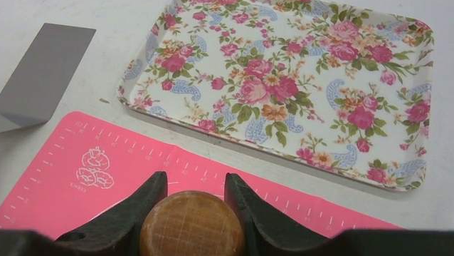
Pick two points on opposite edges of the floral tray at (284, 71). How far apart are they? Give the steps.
Physical size ~ 29.5 cm
Opposite edges: (150, 33), (429, 111)
Size in pixels = sqrt((429 - 150)**2 + (111 - 33)**2) = 290 px
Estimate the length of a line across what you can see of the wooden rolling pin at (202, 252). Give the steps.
Physical size ~ 2.7 cm
Opposite edges: (140, 252), (244, 252)
Size in pixels = 244 - 140 = 104 px
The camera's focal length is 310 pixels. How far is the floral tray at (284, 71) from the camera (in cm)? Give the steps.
Distance = focal length * physical size / size in pixels = 310 * 29.5 / 290 = 31.5 cm
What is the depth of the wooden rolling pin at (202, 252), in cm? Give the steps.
Distance = focal length * physical size / size in pixels = 310 * 2.7 / 104 = 8.0 cm
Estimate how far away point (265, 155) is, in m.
0.291
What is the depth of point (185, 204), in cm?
8.3
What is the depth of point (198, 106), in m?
0.315
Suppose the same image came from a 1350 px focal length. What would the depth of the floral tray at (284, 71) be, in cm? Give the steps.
Distance = focal length * physical size / size in pixels = 1350 * 29.5 / 290 = 137.3 cm
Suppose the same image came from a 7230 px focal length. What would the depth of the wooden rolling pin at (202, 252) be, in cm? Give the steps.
Distance = focal length * physical size / size in pixels = 7230 * 2.7 / 104 = 187.7 cm
